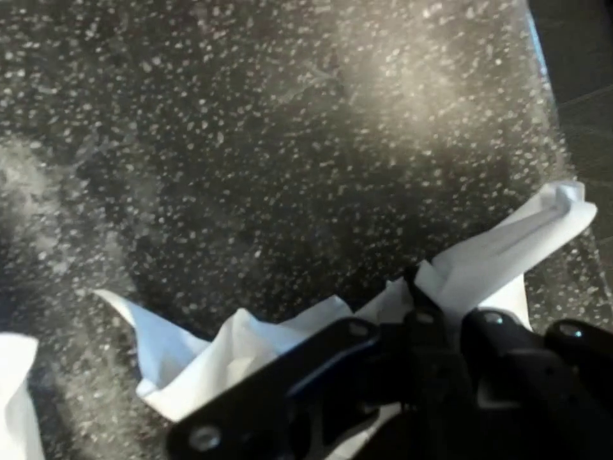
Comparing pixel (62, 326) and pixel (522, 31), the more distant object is pixel (62, 326).
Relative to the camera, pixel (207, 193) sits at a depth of one hundred eighty-six millimetres.
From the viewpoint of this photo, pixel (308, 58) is one hundred seventy-five millimetres away.
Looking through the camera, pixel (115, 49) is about one hundred eighty-four millimetres away.
